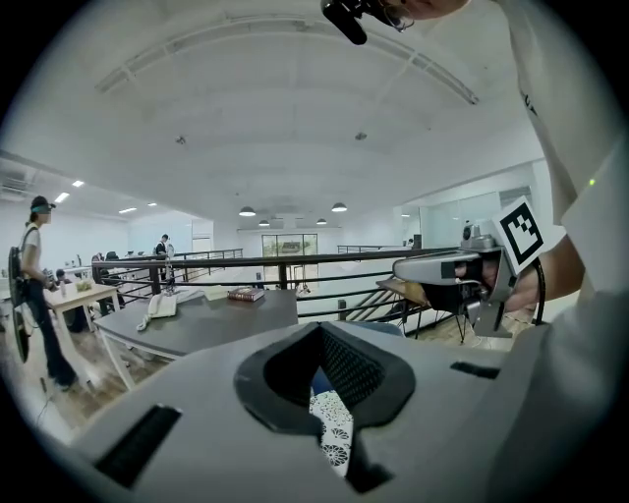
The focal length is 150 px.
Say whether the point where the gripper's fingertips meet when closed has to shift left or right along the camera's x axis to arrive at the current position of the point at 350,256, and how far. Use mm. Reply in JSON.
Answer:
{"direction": "right", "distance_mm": 330}

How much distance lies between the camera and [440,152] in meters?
2.05

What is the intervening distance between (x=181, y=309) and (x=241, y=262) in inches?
24.28

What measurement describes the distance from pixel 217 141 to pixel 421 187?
4.55 m

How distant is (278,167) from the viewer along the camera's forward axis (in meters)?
3.77

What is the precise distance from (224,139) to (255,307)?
3.48 meters

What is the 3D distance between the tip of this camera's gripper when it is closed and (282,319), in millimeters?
690

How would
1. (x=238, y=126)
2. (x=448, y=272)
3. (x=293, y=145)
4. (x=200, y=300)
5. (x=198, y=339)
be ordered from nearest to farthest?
(x=448, y=272)
(x=198, y=339)
(x=200, y=300)
(x=238, y=126)
(x=293, y=145)

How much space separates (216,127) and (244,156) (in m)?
1.07

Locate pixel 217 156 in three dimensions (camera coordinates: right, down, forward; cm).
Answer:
(-235.2, -227.6, 286.3)

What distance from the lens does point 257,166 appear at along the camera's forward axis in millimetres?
3578

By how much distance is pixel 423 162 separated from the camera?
2.53m

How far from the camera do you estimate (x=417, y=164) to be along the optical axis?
106.31 inches

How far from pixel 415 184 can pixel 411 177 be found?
200 millimetres

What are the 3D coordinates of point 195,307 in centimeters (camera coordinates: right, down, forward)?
(-74.8, 35.9, 74.6)

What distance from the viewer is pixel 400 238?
410.5 centimetres

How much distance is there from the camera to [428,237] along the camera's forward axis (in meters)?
4.16

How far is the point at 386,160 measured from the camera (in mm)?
3535

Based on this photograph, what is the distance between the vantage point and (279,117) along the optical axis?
216.8 cm

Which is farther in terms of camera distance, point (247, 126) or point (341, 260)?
point (247, 126)

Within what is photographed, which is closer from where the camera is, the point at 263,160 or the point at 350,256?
the point at 350,256

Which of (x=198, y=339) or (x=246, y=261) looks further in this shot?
(x=246, y=261)

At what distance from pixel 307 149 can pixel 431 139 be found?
2779 millimetres

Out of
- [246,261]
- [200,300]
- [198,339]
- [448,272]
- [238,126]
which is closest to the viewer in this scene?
[448,272]

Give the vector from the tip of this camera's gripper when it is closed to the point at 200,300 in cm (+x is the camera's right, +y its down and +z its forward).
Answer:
(-81.9, 30.0, 76.8)

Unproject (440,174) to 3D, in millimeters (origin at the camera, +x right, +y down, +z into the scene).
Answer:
(2478, -1508, 2224)

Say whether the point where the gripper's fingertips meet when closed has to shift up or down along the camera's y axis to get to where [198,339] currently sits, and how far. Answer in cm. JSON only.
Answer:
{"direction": "down", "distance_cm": 31.9}
